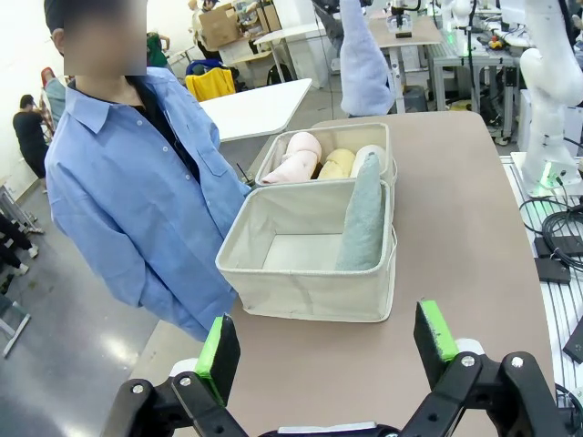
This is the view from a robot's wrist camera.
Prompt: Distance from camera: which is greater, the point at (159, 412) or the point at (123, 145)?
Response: The point at (123, 145).

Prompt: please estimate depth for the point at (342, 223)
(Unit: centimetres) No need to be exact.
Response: Approx. 68 centimeters.

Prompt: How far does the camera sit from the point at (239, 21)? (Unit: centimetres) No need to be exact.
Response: Approx. 339 centimeters.

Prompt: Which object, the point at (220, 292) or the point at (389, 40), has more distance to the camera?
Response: The point at (389, 40).

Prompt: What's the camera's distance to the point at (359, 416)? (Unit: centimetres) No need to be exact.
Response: Approx. 42 centimeters.

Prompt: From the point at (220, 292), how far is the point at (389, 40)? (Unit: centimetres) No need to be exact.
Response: Approx. 214 centimeters.

